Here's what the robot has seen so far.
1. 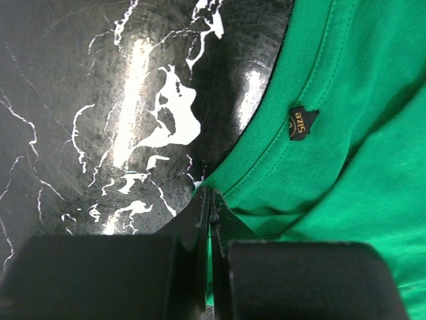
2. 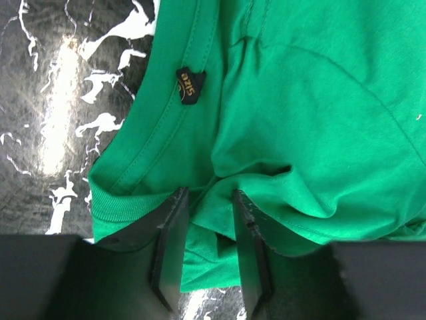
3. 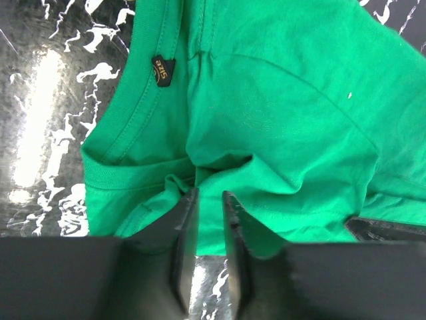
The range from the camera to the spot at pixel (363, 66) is 21 centimeters.
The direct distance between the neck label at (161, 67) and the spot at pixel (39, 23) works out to 7 centimeters.
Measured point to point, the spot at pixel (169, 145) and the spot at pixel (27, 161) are 9 centimeters apart.
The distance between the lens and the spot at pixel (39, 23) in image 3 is 13 centimeters.
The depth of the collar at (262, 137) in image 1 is 13 centimeters.
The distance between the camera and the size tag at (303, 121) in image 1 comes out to 13 centimeters.
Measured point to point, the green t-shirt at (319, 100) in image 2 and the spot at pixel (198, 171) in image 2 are 8 centimeters apart.
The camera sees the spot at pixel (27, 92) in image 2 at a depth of 12 centimeters.
